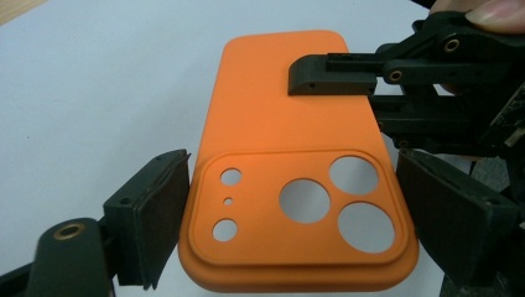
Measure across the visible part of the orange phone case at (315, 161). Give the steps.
True size: about 6.4 cm
Edges: (197, 161), (390, 161)
Apparent size = 390 - 197 = 193 px
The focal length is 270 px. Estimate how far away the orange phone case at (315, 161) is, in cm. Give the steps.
Distance from the camera = focal length * true size / apparent size = 270 * 6.4 / 193 = 9.0 cm
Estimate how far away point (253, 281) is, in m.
0.072
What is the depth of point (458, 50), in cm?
10.7
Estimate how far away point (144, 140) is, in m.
0.252
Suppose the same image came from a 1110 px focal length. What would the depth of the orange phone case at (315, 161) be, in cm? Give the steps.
Distance from the camera = focal length * true size / apparent size = 1110 * 6.4 / 193 = 36.8 cm
